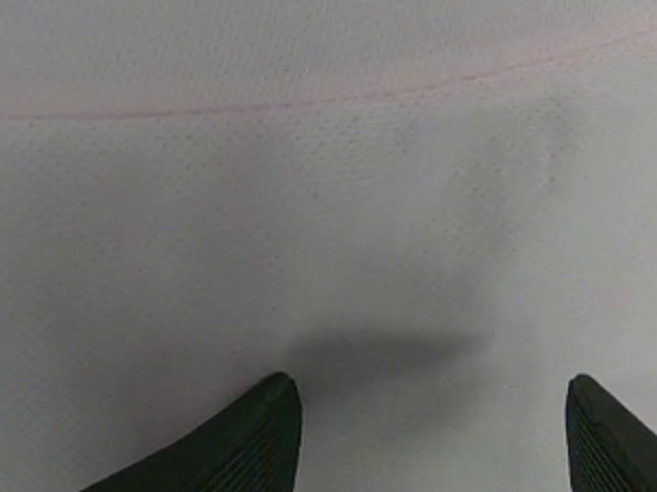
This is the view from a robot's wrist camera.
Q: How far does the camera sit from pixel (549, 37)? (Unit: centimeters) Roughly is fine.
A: approx. 15 centimetres
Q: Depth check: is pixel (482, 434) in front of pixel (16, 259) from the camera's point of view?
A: no
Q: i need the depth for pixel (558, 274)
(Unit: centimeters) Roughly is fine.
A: approx. 16 centimetres
